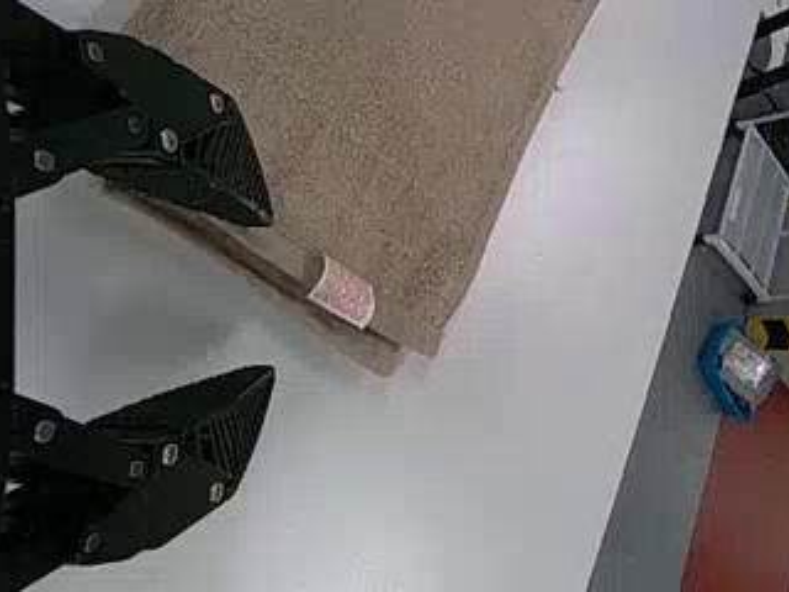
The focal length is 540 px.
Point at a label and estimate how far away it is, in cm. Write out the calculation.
Location: (341, 292)
Endpoints: (332, 314), (356, 274)
Size in the image = sqrt((356 - 332)^2 + (314 - 274)^2) = 47 px
Real size: about 1.9 cm
Distance = focal length * real size / size in the image = 540 * 1.9 / 47 = 21.8 cm
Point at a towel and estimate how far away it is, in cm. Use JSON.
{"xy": [388, 136], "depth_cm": 24.6}
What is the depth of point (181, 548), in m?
0.192
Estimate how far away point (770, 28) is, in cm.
212.1
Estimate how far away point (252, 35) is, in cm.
21.4
